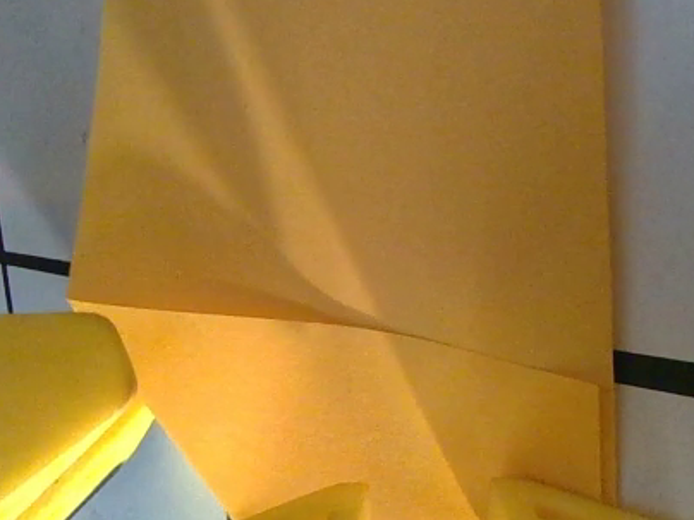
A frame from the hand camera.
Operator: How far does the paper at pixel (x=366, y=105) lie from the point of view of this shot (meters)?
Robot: 0.097 metres.
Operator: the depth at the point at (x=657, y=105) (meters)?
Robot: 0.069 metres or so.
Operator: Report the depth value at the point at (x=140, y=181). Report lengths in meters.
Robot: 0.139 metres, roughly.
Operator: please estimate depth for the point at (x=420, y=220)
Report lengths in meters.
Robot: 0.093 metres from the camera.
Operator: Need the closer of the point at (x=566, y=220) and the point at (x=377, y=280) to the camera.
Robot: The point at (x=566, y=220) is closer.
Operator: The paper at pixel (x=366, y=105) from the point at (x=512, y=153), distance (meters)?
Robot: 0.025 metres
